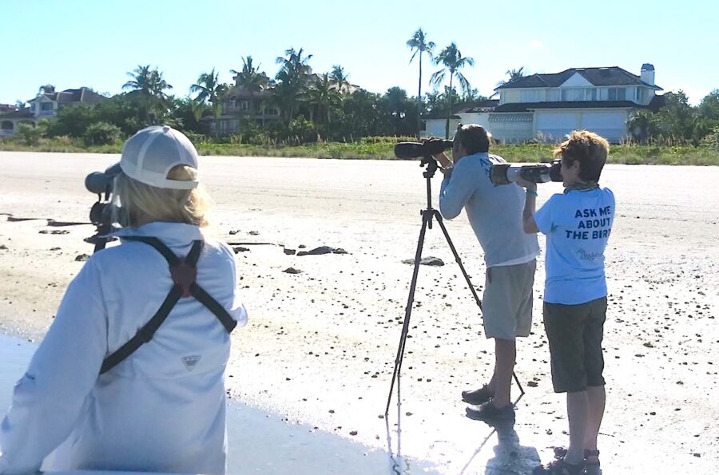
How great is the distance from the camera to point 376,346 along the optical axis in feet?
20.9

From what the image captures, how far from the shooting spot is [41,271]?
966 cm

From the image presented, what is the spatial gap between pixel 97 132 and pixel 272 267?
49984 mm

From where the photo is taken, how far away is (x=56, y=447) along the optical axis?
2.05 m

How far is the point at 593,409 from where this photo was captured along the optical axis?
4051mm

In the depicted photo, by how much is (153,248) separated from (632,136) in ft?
161

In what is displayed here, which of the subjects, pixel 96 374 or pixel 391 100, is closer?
pixel 96 374

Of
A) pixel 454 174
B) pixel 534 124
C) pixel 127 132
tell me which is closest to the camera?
pixel 454 174

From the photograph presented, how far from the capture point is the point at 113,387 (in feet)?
6.91

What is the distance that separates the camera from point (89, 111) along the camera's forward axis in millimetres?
71312

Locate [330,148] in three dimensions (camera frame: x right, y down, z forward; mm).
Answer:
(-1382, -4202, 38906)

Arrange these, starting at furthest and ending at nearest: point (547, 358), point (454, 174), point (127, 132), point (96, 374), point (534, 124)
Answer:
point (127, 132)
point (534, 124)
point (547, 358)
point (454, 174)
point (96, 374)

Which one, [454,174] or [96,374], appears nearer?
[96,374]

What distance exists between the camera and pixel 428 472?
4254 millimetres

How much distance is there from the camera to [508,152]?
104 ft

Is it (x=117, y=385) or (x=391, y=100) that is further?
(x=391, y=100)

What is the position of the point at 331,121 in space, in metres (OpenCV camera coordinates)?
(-2.26, -9.48, 67.19)

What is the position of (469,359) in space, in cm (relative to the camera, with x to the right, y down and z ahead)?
(80, 89, 598)

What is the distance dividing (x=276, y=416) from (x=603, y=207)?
2423 mm

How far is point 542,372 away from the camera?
5648 mm

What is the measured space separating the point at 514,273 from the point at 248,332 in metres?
2.93

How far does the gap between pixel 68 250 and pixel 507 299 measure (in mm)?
7766

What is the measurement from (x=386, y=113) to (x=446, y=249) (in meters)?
61.2
